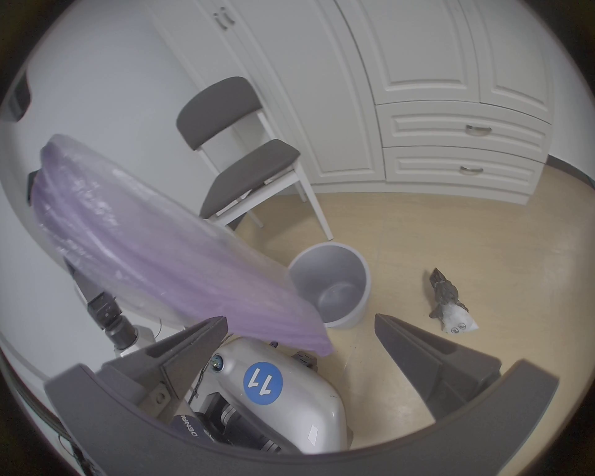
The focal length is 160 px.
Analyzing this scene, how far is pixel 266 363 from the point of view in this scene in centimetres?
30.2

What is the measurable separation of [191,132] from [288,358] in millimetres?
910

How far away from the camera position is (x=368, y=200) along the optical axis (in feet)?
2.61

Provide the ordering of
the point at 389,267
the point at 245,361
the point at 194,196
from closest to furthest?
the point at 245,361
the point at 389,267
the point at 194,196

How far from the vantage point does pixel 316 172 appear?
856 millimetres

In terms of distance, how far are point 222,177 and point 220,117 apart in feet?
0.89

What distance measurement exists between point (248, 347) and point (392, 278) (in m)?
0.52

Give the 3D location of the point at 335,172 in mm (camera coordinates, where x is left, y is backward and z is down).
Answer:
(-199, -810, -350)

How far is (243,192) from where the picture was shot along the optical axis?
460mm

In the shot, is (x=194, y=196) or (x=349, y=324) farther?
(x=194, y=196)

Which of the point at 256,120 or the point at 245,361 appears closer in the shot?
the point at 245,361

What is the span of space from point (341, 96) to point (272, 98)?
0.31 metres

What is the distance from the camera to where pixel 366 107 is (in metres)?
0.47

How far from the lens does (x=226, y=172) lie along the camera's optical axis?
0.66 meters

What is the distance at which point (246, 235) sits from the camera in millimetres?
1070

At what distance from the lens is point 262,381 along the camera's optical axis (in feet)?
0.88

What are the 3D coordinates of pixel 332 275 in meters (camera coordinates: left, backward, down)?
(-0.121, -0.550, 0.130)

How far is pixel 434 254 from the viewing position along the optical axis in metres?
0.49

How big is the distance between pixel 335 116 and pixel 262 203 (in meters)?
0.83

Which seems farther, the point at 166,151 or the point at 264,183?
the point at 166,151

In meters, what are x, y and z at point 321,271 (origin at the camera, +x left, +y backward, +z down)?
(-0.077, -0.525, 0.109)

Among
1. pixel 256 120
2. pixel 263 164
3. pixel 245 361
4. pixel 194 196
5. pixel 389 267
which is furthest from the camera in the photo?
pixel 194 196

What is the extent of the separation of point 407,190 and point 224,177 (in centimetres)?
86.7
